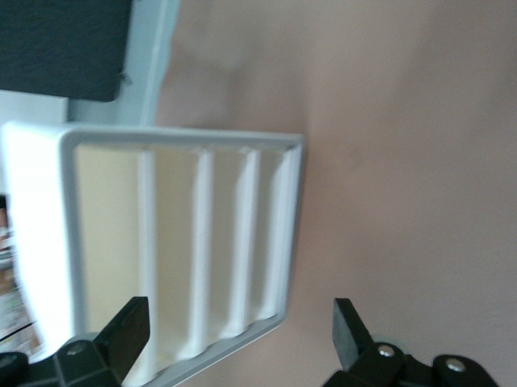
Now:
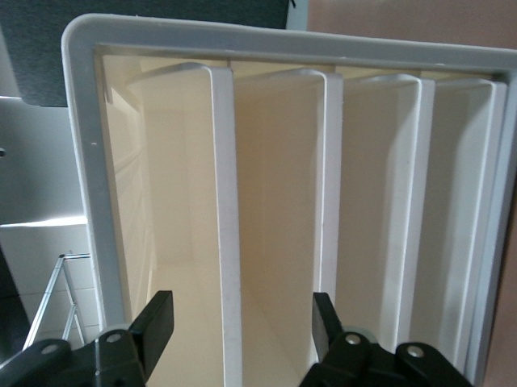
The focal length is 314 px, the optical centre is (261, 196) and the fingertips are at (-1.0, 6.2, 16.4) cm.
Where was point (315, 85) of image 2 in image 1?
[196, 153]
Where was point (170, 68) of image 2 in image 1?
[111, 148]
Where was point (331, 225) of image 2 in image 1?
[206, 234]
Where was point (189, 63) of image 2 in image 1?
[125, 145]
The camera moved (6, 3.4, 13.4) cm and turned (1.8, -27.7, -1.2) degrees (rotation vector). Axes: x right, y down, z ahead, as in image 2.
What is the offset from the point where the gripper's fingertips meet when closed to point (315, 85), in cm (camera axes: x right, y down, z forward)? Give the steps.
In image 1: (196, 153)
Lens distortion: small
Without the rotation = (196, 153) rotated by (-1.8, 27.7, 1.2) degrees = (352, 163)
Shift in y = 163 − 85 = 78 px
Pixels from centre = 163 − 196 = -33 px
Depth = (focal length × move down − pixels from centre × move ahead) ÷ shift = (314 × 3.4 − (-33) × 13.4) ÷ 78 = (1067.6 − (-442.2)) ÷ 78 = 1509.8 ÷ 78 = 19.4 cm
Right of the camera ≈ 3.4 cm
Down from the camera ≈ -7.0 cm
From the fingertips = (right, down, depth) − fingertips = (3.4, -7.0, 19.4) − (-1.0, 6.2, 16.4) = (4.4, -13.2, 3.0) cm
Between the fingers? no
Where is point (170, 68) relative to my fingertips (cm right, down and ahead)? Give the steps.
In image 1: (111, 148)
Lens distortion: small
Without the rotation = (111, 148) rotated by (-1.8, 27.7, 1.2) degrees = (274, 161)
Shift in x = 274 − 170 = 104 px
Pixels from centre = 274 − 261 = 13 px
Depth = (focal length × move right − pixels from centre × move ahead) ÷ shift = (314 × 6 − 13 × 13.4) ÷ 104 = (1884 − 174.2) ÷ 104 = 1709.8 ÷ 104 = 16.4 cm
Right of the camera = (x − centre x) × depth ÷ focal length = (170 − 261) × 16.4 ÷ 314 = -4.8 cm
Down from the camera = (y − centre y) × depth ÷ focal length = (68 − 196) × 16.4 ÷ 314 = -6.7 cm
From the fingertips = (right, down, depth) − fingertips = (-4.8, -6.7, 16.4) − (-1.0, 6.2, 16.4) = (-3.8, -12.9, 0.0) cm
Between the fingers? no
